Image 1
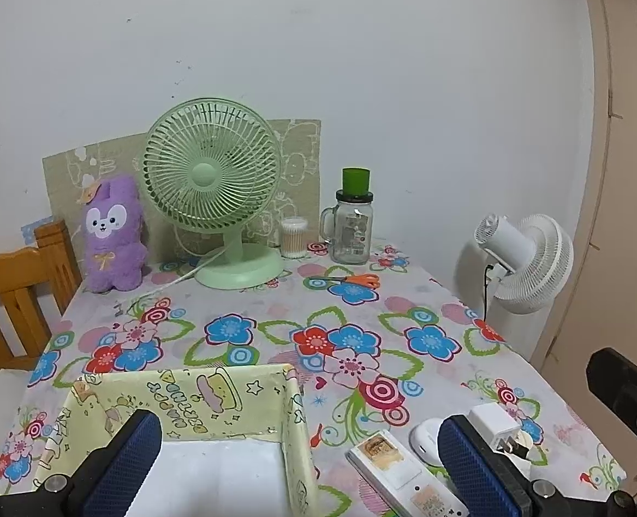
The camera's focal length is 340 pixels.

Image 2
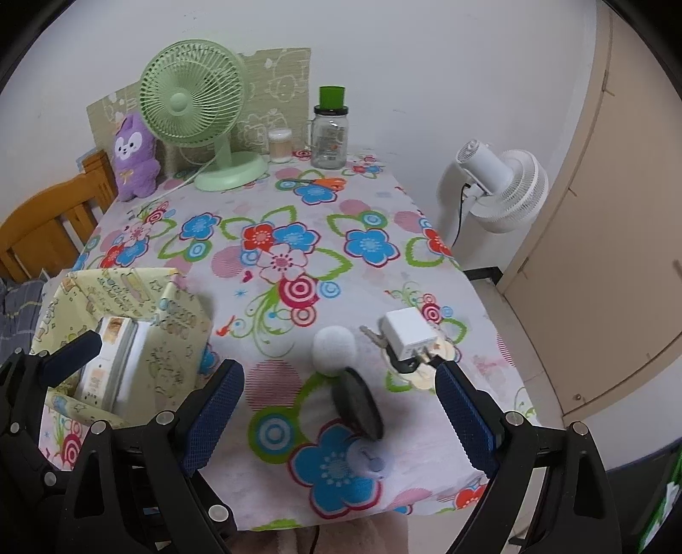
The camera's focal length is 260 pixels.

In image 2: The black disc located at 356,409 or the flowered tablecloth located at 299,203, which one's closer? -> The black disc is closer to the camera.
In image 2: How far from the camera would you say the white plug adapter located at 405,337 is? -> Approximately 9.4 in.
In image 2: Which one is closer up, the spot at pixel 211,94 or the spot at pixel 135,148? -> The spot at pixel 211,94 sits closer.
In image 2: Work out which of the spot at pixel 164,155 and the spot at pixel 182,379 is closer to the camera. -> The closer one is the spot at pixel 182,379.
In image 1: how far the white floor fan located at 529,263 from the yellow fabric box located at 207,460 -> approx 33.2 in
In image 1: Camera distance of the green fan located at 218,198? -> About 18.5 in from the camera.
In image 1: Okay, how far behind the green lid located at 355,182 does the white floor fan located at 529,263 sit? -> Close to 5.4 in.
